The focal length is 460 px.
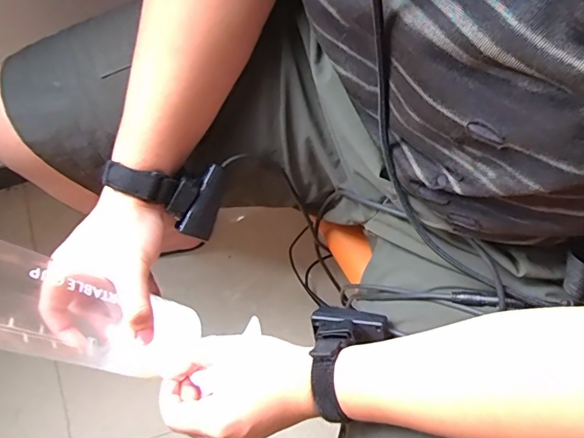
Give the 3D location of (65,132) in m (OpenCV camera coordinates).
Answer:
(-0.210, -0.080, 0.434)

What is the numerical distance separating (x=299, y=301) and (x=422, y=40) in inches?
50.20

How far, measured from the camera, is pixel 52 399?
98.0cm

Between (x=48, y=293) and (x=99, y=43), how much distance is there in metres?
0.231

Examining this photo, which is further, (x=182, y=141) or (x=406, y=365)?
(x=182, y=141)

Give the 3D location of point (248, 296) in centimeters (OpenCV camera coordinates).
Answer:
(-13.6, 24.4, 145.8)

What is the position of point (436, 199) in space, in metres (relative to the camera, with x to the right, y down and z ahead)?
(0.100, -0.014, 0.313)

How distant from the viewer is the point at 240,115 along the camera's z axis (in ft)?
1.393

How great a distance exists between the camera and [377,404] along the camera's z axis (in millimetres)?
353

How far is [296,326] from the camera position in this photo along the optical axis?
1428 millimetres

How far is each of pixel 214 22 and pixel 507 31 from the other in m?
0.223

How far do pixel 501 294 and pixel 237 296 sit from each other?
3.828ft

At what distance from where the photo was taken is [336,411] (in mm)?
355

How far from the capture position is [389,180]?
345 mm

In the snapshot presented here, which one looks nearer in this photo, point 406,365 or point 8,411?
point 406,365

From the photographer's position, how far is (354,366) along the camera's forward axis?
0.372 m

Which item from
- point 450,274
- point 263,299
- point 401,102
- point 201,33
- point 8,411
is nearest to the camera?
point 401,102

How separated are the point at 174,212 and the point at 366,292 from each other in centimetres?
20.4

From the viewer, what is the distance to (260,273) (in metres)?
1.484

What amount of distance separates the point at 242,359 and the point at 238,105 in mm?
227

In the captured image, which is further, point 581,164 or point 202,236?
point 202,236

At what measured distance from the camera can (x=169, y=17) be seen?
34.7cm

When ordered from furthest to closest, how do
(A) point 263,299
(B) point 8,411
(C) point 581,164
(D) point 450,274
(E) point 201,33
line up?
(A) point 263,299
(B) point 8,411
(D) point 450,274
(E) point 201,33
(C) point 581,164
